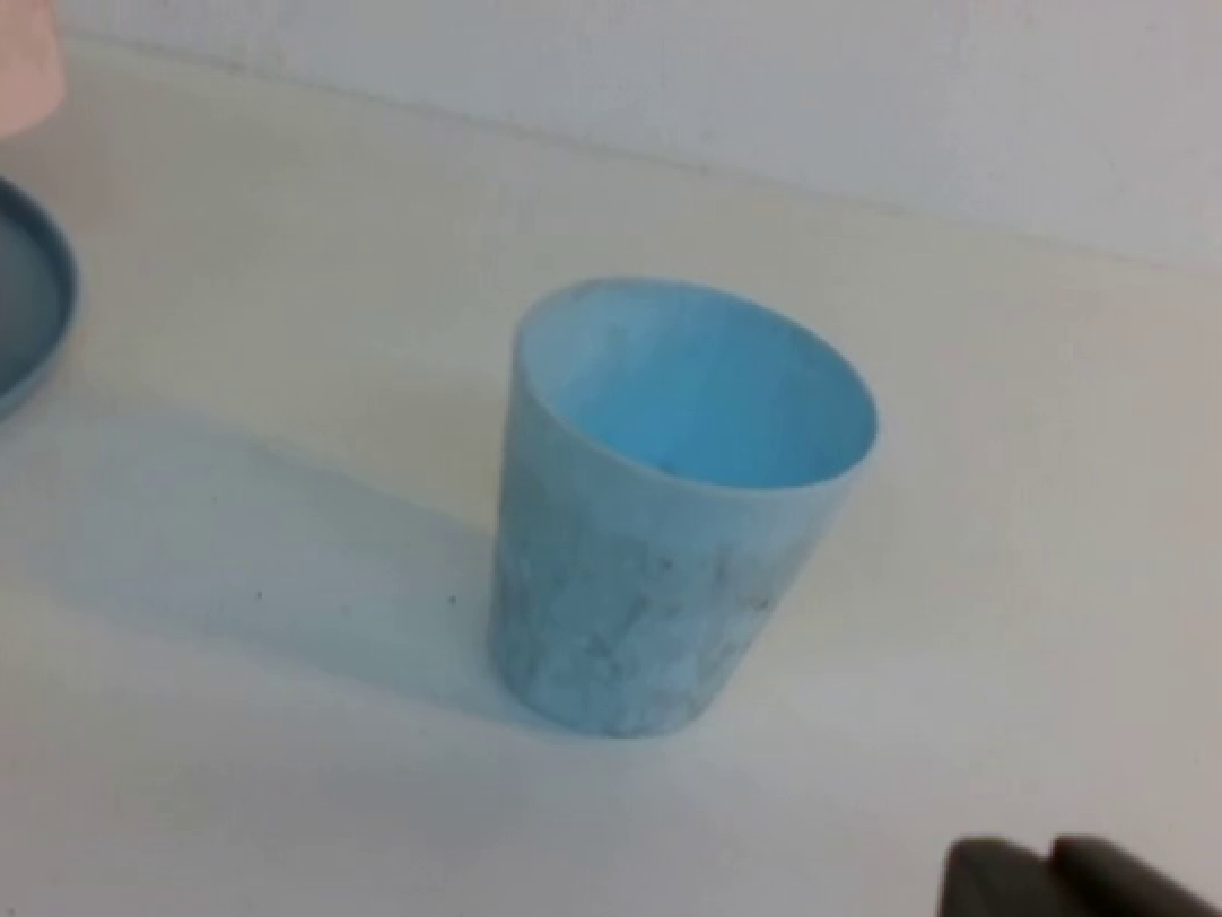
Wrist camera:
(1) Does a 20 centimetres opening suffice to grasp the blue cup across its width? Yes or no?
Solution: yes
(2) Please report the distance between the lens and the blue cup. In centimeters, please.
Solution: approximately 26.0 centimetres
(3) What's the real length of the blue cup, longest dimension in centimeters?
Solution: approximately 10.3 centimetres
